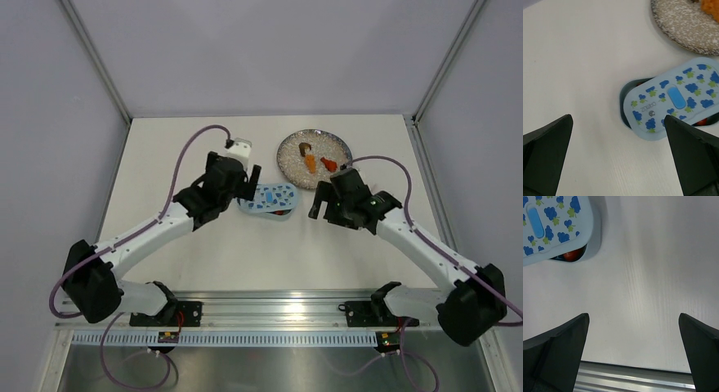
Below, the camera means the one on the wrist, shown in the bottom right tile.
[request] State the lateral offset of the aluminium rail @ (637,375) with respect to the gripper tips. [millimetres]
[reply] Right by 7 millimetres
